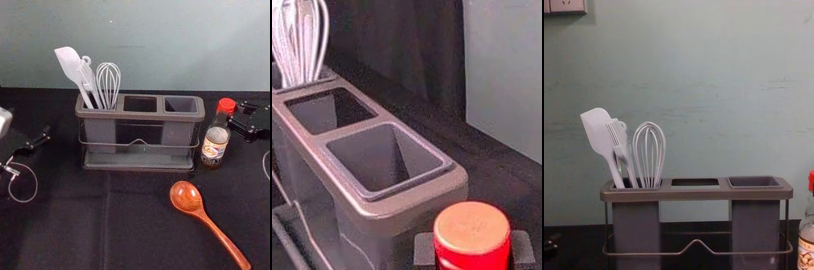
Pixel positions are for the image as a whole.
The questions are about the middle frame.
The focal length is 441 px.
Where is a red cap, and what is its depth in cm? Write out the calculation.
Pixel: (473, 237)
Opposite edges: (435, 249), (510, 249)
Span in the image = 510 − 435 = 75 px
True span ≈ 2.4 cm
Distance from the camera = focal length × true span / span in the image = 441 × 2.4 / 75 = 14.1 cm
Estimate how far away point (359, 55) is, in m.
1.011
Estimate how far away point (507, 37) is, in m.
0.917
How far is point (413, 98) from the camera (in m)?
0.687
